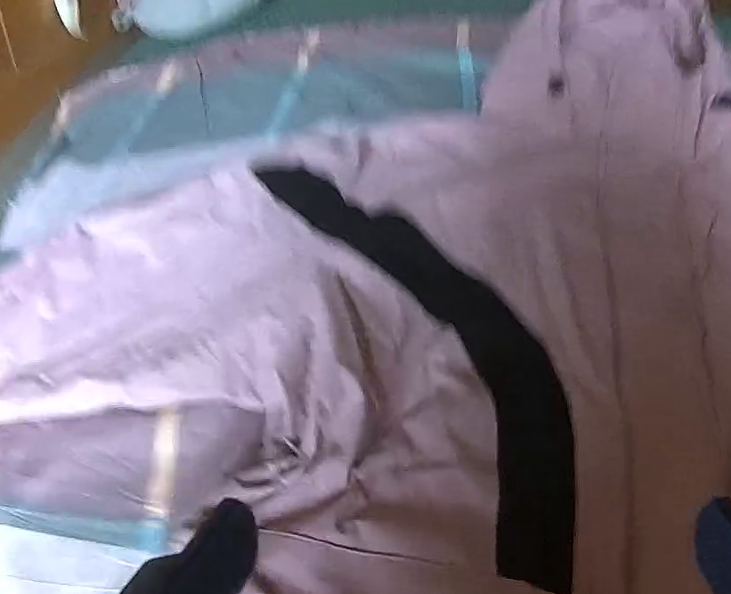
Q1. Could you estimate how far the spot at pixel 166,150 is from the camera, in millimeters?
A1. I'd estimate 577 mm.

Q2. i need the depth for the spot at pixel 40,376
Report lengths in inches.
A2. The depth is 15.1 in.

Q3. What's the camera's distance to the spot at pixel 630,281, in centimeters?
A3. It's 36.3 cm away.

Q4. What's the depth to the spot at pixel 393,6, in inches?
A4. I'd estimate 30.8 in.

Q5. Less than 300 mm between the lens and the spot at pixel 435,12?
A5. nope

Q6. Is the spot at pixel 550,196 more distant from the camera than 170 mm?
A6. yep

